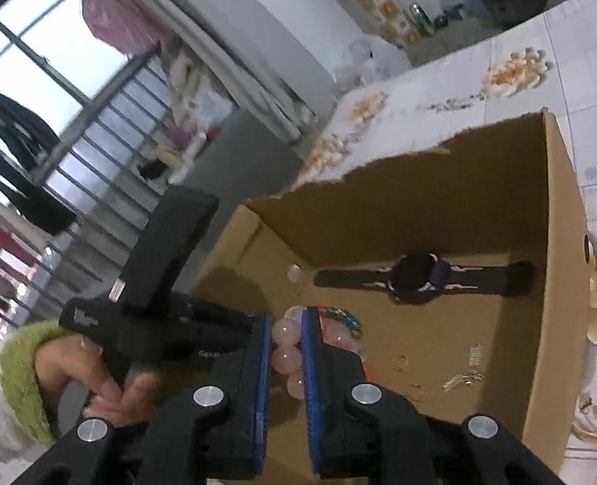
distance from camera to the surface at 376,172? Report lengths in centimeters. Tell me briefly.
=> Somewhere near 26 centimeters.
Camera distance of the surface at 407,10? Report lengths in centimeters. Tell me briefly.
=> 165 centimeters.
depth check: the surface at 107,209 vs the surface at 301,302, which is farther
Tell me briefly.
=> The surface at 107,209, I'd say.
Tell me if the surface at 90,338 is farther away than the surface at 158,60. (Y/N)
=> N
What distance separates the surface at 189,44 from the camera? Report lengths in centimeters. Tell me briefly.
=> It's about 166 centimeters away.
